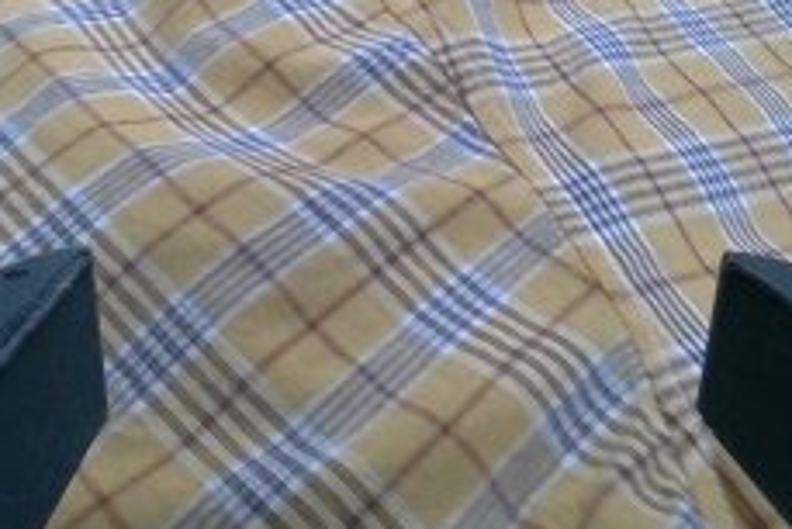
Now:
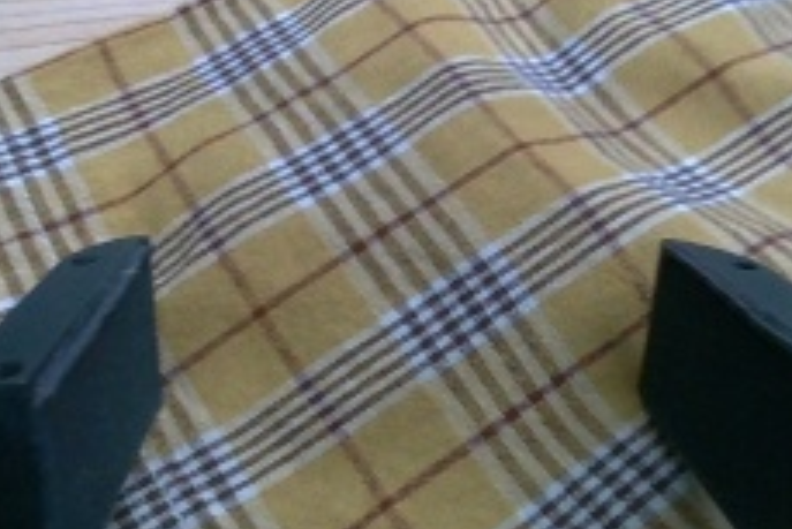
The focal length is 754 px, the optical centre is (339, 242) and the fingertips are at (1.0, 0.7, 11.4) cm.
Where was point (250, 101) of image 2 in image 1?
out of view
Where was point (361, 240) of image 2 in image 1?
out of view
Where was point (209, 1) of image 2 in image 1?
out of view
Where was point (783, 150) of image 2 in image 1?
[324, 113]
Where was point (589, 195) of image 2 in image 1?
[148, 149]
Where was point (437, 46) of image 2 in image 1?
[52, 66]
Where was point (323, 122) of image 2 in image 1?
out of view
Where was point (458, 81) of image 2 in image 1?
[64, 88]
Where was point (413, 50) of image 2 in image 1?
[35, 71]
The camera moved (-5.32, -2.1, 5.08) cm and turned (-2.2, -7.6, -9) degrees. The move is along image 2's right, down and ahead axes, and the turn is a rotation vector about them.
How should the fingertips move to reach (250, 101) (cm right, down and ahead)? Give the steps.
Same point in image 1: out of view, so can't triangulate
Depth ≈ 13.4 cm
Right of the camera = (x - centre x) × depth / focal length = (250 - 339) × 13.4 / 754 = -1.6 cm
Down from the camera = (y - centre y) × depth / focal length = (101 - 242) × 13.4 / 754 = -2.5 cm
Offset = (right, down, depth) - fingertips = (-1.6, -2.5, 13.4) - (1.0, 0.7, 11.4) = (-2.6, -3.2, 2.0) cm
Between the fingers? no
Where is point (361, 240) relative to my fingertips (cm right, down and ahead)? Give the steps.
Same point in image 1: out of view, so can't triangulate
Depth ≈ 12.0 cm
Right of the camera = (x - centre x) × depth / focal length = (361 - 339) × 12.0 / 754 = 0.4 cm
Down from the camera = (y - centre y) × depth / focal length = (240 - 242) × 12.0 / 754 = 0.0 cm
Offset = (right, down, depth) - fingertips = (0.4, 0.0, 12.0) - (1.0, 0.7, 11.4) = (-0.6, -0.7, 0.6) cm
Between the fingers? maybe
